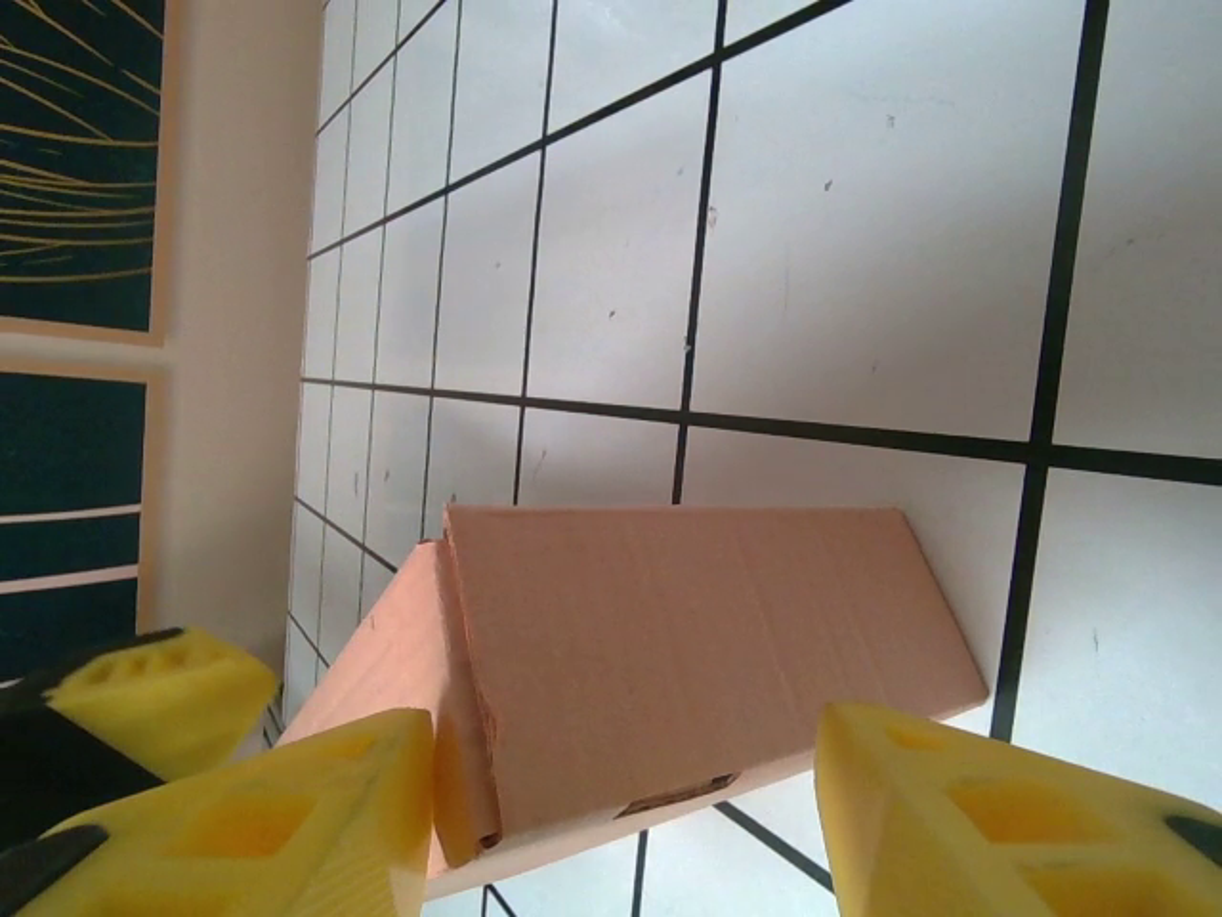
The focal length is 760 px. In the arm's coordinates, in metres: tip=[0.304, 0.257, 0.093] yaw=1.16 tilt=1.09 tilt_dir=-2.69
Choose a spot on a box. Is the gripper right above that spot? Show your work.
Box: at (621, 669)
Spot straight below the gripper: (627, 744)
Offset right in the picture: about -0.004 m
Offset up in the picture: about 0.009 m
Picture right, in the arm's axes = (cos(yaw), sin(yaw)) = (cos(1.16), sin(1.16)) = (0.399, 0.917)
Picture up, in the arm's axes = (-sin(yaw), cos(yaw)) = (-0.917, 0.399)
Move = offset right * picture right + offset up * picture up = -0.004 * (0.399, 0.917) + 0.009 * (-0.917, 0.399) = (-0.010, 0.000) m
New position = tip + move = (0.304, 0.257) + (-0.010, 0.000) = (0.294, 0.257) m
Distance to move = sqrt((-0.010)^2 + 0.000^2) = 0.010 m
Lined up (within 0.02 m)? 0.010 < 0.02, so yes
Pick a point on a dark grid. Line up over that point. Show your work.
Dark grid: at (1037, 453)
Spot straight below the gripper: (627, 744)
Offset right in the picture: about 0.012 m
Offset up in the picture: about 0.041 m
Picture right, in the arm's axes = (cos(yaw), sin(yaw)) = (cos(1.16), sin(1.16)) = (0.399, 0.917)
Picture up, in the arm's axes = (-sin(yaw), cos(yaw)) = (-0.917, 0.399)
Move = offset right * picture right + offset up * picture up = 0.012 * (0.399, 0.917) + 0.041 * (-0.917, 0.399) = (-0.033, 0.027) m
New position = tip + move = (0.304, 0.257) + (-0.033, 0.027) = (0.271, 0.284) m
Distance to move = sqrt((-0.033)^2 + 0.027^2) = 0.043 m
Lined up already (within 0.02 m)? 0.043 >= 0.02, so no
